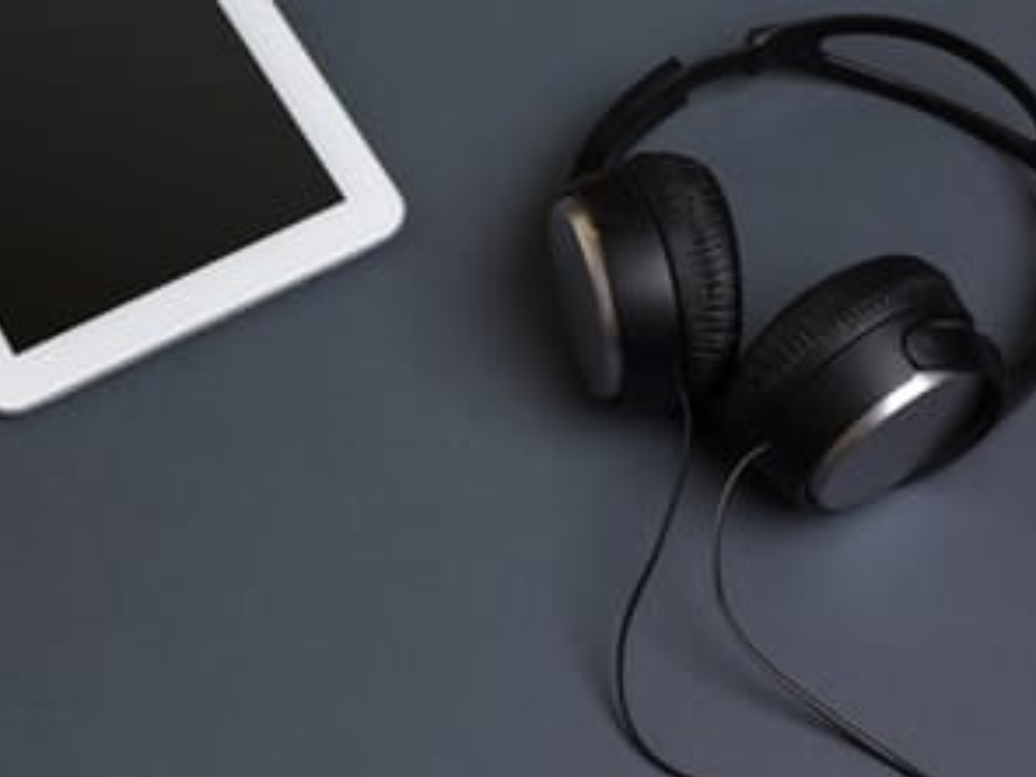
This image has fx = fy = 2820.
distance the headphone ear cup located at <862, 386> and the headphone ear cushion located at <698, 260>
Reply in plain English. The real-world distance between the headphone ear cup located at <862, 386> and the headphone ear cushion located at <698, 260> is approximately 0.061 metres.
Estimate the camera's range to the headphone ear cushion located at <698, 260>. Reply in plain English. The distance from the camera to the headphone ear cushion located at <698, 260> is 0.836 metres.
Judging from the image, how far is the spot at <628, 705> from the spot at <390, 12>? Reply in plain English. The spot at <390, 12> lies at a distance from the spot at <628, 705> of about 0.251 metres.
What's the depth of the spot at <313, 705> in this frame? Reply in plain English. The distance between the lens and the spot at <313, 705> is 0.861 metres.
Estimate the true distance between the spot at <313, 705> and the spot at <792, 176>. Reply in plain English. The estimated distance from the spot at <792, 176> to the spot at <313, 705> is 0.236 metres.
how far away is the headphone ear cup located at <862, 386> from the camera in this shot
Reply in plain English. Seen from the camera, the headphone ear cup located at <862, 386> lies at a depth of 0.819 metres.
